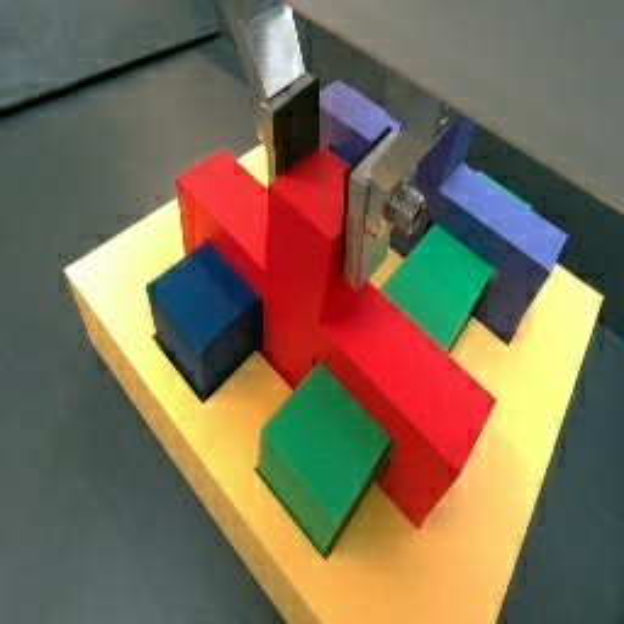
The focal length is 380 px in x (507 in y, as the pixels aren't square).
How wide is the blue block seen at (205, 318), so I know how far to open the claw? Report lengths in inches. It measures about 1.8in.
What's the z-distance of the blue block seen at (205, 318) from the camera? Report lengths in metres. The depth is 0.162m.
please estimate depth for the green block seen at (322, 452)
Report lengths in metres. Looks like 0.139m.
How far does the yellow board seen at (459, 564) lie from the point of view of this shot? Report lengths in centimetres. It's roughly 15.1cm from the lens.
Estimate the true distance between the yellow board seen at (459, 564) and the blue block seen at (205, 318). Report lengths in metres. It's about 0.128m.
